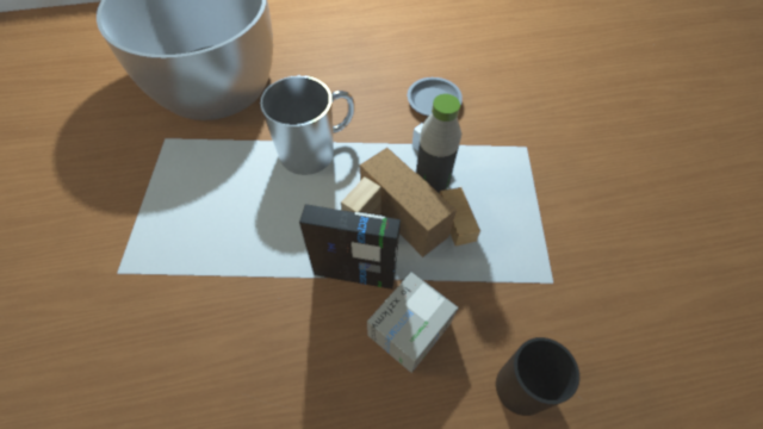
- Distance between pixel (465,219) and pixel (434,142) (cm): 11
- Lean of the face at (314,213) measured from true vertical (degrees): 90
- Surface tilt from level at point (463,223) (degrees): 0
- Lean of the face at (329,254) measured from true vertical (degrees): 0
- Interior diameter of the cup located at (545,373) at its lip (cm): 5
